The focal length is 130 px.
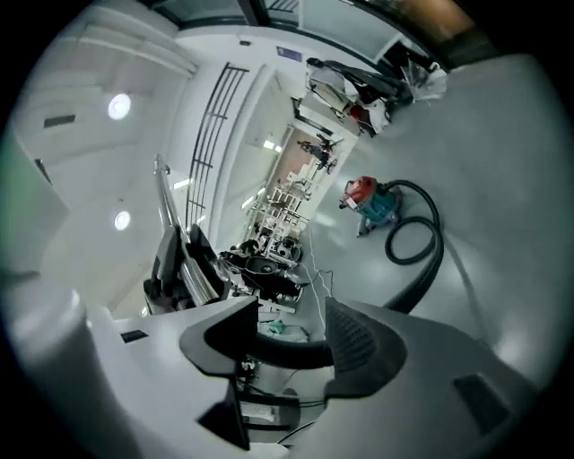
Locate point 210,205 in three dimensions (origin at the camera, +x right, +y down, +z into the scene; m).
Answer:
(-2.325, -0.780, 3.522)

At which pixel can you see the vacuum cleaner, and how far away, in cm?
[369, 205], 98.9 cm

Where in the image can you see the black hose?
[418, 281]

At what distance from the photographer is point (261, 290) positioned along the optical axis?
2057 mm

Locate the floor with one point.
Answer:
(502, 151)

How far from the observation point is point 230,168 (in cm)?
309.5

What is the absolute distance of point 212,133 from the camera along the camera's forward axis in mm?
2805

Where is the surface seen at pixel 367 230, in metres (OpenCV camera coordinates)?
(0.767, -0.020, 1.261)

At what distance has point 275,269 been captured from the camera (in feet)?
6.723

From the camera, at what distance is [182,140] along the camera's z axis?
9.449 feet

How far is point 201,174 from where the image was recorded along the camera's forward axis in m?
3.377

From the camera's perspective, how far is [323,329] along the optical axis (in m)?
1.258

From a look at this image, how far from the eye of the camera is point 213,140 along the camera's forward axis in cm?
289.7
